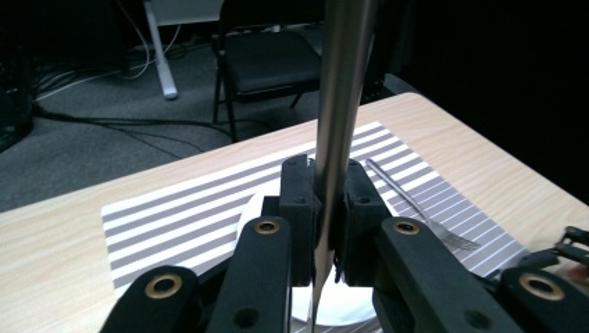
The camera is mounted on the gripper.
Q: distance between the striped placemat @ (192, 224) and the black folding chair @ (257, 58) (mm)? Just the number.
885
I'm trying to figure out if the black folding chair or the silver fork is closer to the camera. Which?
silver fork
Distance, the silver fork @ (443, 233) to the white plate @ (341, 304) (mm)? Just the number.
169
